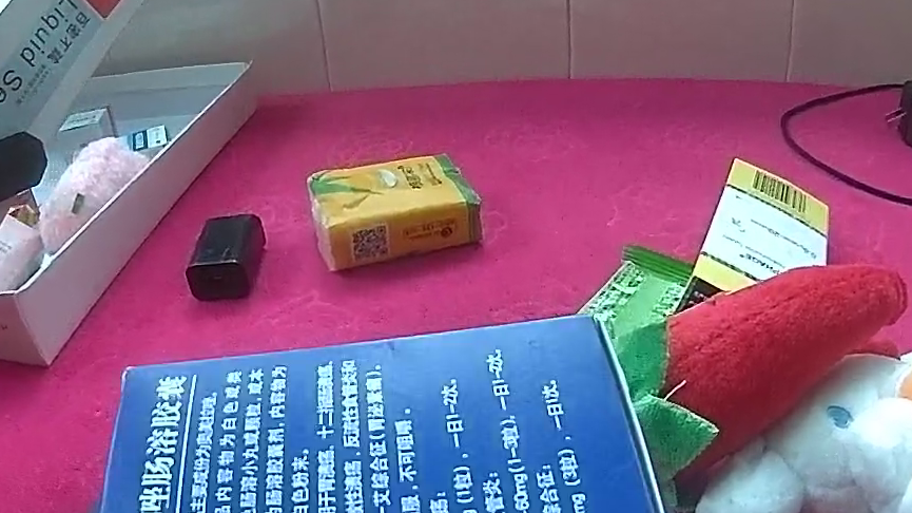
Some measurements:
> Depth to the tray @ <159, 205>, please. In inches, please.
Around 14.1 in.
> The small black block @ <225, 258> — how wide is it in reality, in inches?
1.3 in
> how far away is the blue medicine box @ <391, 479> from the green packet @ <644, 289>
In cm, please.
About 19.6 cm apart.
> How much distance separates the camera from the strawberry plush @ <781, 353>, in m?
Its depth is about 0.150 m.
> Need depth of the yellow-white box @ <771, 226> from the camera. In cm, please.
It's about 24.5 cm away.
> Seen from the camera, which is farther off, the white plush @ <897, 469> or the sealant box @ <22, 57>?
It's the sealant box.
